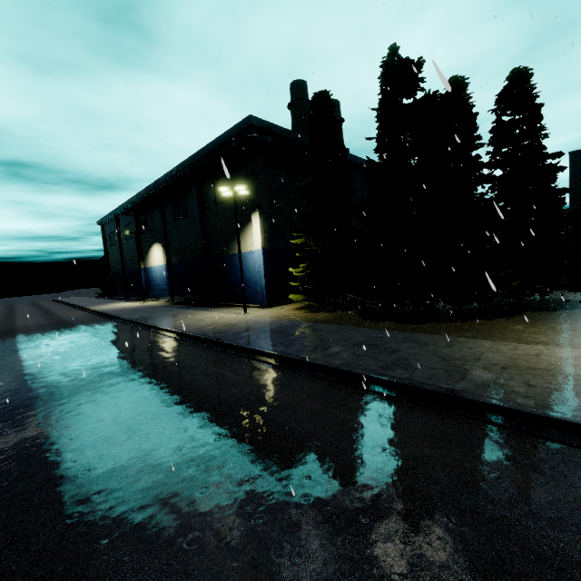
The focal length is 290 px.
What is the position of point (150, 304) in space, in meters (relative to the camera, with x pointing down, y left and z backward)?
(1.87, 18.60, -38.53)

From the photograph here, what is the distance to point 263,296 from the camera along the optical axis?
25.6 metres

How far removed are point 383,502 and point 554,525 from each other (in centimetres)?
210

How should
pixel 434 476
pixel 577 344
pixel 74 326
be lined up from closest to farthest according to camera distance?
pixel 434 476, pixel 577 344, pixel 74 326

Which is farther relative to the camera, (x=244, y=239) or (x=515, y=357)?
(x=244, y=239)

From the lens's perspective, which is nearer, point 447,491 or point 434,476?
point 447,491

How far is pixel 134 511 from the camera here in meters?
4.52

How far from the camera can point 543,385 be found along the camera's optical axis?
22.9ft

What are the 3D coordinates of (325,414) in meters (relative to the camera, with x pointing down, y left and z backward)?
(2.98, -0.84, -6.98)

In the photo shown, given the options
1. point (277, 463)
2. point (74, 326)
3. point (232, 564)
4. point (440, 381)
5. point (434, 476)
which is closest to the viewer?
point (232, 564)

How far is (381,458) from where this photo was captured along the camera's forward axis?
526 centimetres

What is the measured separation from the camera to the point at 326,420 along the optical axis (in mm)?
6688

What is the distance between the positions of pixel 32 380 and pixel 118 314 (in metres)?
18.6

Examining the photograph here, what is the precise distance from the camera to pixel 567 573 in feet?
10.5

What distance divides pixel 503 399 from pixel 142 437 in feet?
26.7

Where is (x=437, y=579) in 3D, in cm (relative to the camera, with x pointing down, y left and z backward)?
(322, -163, -323)

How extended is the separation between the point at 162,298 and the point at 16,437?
125 ft

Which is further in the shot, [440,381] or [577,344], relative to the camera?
[577,344]

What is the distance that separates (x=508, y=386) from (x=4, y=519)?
33.5 ft

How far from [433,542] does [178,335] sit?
52.7ft

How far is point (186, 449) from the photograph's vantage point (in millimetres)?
6012

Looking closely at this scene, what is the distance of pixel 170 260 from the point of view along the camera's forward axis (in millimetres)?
39469

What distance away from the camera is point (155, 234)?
41.9 meters
